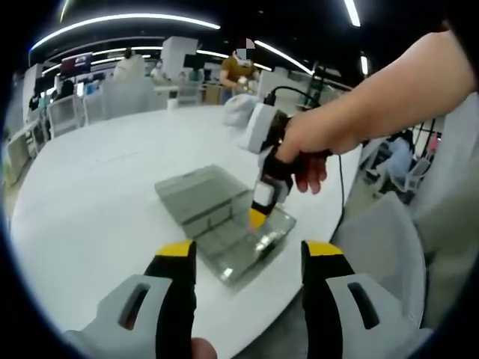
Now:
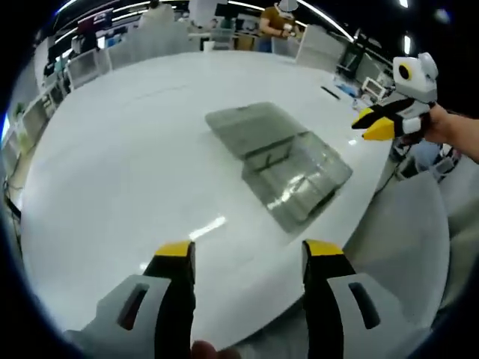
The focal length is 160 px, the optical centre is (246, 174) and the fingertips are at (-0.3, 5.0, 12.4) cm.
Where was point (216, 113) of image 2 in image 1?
[164, 181]
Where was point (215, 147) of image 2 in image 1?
[164, 214]
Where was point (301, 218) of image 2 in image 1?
[243, 273]
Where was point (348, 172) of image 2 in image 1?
[291, 222]
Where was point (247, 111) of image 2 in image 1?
[192, 177]
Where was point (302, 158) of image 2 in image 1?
[245, 217]
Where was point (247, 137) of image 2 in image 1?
[189, 204]
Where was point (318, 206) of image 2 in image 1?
[259, 260]
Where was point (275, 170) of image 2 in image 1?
[218, 231]
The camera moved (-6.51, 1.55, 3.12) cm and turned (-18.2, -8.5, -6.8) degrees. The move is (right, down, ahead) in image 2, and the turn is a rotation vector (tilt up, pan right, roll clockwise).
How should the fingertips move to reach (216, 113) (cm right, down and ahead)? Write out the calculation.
Same point in image 1: (164, 181)
Lens distortion: too large to triangulate
Depth by eye ≈ 27.4 cm
Right of the camera ≈ -5.4 cm
Down from the camera ≈ -11.2 cm
From the fingertips = (right, down, depth) − fingertips = (-5.4, -11.2, 27.4) − (-0.3, 5.0, 12.4) = (-5.1, -16.2, 15.0) cm
Between the fingers? no
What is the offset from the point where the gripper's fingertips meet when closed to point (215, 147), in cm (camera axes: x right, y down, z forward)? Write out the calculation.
Same point in image 1: (164, 214)
Lens distortion: too large to triangulate
Depth by eye ≈ 27.4 cm
Right of the camera = (x − centre x) × depth / focal length = (215 − 246) × 27.4 / 160 = -5.3 cm
Down from the camera = (y − centre y) × depth / focal length = (147 − 174) × 27.4 / 160 = -4.6 cm
From the fingertips = (right, down, depth) − fingertips = (-5.3, -4.6, 27.4) − (-0.3, 5.0, 12.4) = (-5.0, -9.6, 15.0) cm
Between the fingers? no
